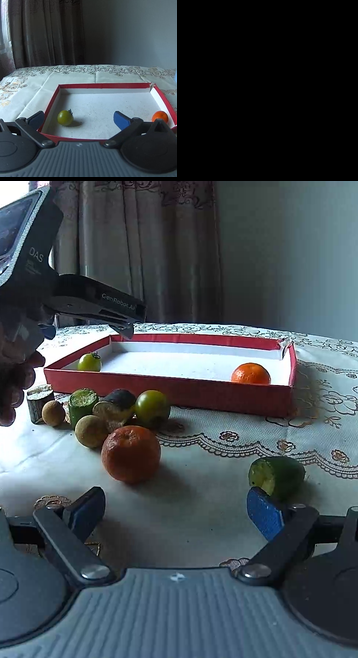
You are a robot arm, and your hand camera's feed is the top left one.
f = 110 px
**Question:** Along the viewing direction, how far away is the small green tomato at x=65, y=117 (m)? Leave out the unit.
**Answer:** 0.217

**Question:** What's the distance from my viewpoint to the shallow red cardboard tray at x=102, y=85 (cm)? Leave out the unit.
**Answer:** 32.9

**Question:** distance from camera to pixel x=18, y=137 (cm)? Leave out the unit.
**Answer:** 5.8

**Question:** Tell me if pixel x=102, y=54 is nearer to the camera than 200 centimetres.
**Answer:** yes

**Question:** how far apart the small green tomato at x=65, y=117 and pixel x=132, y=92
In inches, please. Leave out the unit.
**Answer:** 8.9

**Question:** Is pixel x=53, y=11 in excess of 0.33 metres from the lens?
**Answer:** yes

